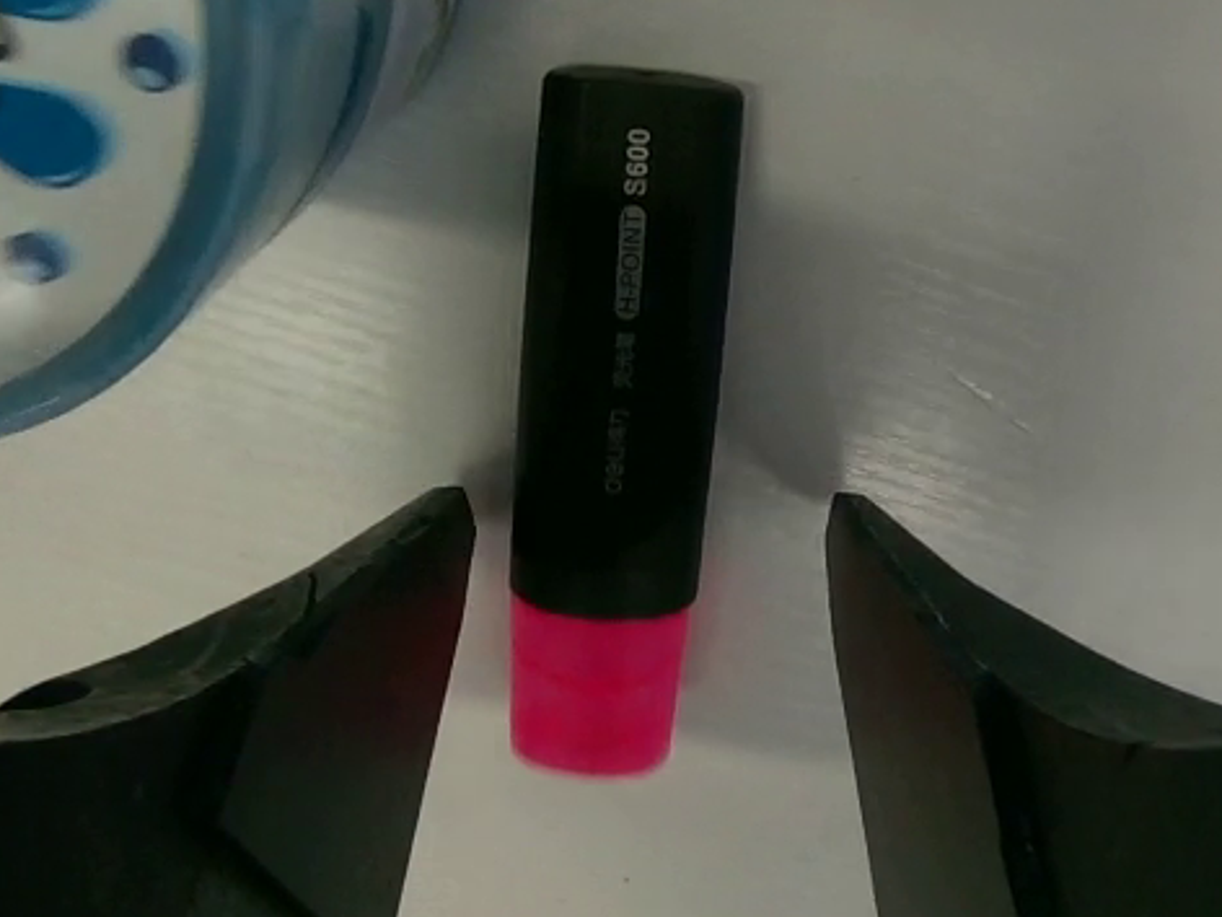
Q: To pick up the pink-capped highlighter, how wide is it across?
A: approximately 2.5 cm
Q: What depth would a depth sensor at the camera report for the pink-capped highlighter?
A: approximately 11.7 cm
